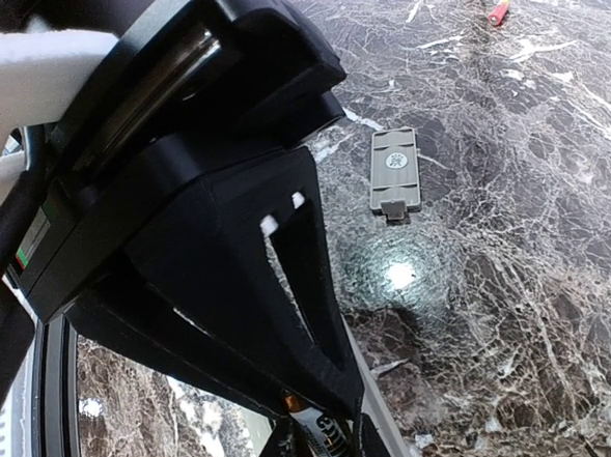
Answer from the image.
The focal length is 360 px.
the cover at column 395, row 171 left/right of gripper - Right.
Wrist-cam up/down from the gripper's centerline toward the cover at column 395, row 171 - Up.
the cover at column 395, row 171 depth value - 0.172 metres.
